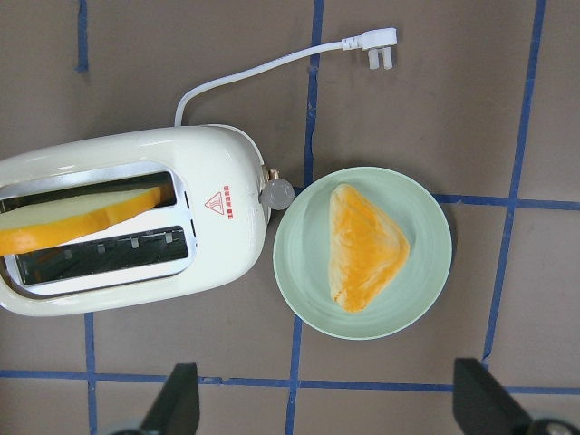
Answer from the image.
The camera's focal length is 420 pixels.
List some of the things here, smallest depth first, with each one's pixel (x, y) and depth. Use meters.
1. bread slice: [29, 227]; 0.227 m
2. white toaster: [210, 231]; 0.315 m
3. bread slice: [368, 249]; 0.437 m
4. light green plate: [302, 237]; 0.476 m

